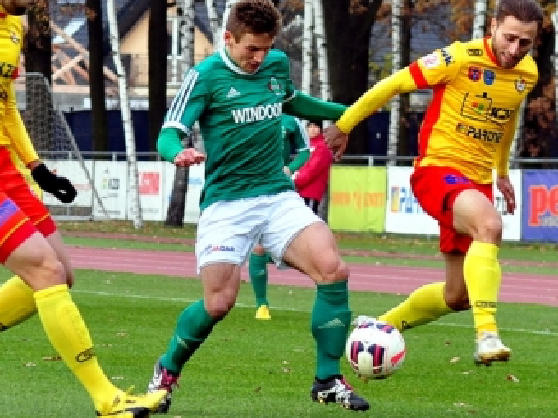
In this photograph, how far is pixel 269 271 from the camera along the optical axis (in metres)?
23.4

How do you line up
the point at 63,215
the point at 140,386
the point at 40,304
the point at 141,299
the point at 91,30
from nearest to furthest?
the point at 40,304
the point at 140,386
the point at 141,299
the point at 63,215
the point at 91,30

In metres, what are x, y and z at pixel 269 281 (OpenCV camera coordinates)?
(-0.11, 0.84, 21.45)

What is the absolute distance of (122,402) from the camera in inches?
319

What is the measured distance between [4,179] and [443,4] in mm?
38740

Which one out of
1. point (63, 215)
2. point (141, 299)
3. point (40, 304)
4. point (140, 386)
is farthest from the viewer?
point (63, 215)

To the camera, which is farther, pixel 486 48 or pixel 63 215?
pixel 63 215

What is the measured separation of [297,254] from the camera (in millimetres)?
9224

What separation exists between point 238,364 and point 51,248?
3.24m

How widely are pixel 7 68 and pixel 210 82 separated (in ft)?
3.59

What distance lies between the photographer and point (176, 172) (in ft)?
118

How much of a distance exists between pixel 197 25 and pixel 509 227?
1793 inches

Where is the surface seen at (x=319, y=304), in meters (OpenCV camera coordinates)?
(0.20, 0.48, 9.28)

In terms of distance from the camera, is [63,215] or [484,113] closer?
[484,113]

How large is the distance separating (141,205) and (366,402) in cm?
2911

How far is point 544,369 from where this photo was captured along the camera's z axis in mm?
11945

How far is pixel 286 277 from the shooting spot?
72.5 ft

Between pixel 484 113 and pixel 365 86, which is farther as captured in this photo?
pixel 365 86

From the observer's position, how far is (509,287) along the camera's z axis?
21.5m

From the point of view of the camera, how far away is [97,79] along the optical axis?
44505 mm

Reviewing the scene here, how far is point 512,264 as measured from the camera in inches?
1026

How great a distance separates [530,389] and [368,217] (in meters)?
22.4

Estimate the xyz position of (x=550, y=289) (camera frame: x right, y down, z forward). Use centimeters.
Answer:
(317, 94, 2154)
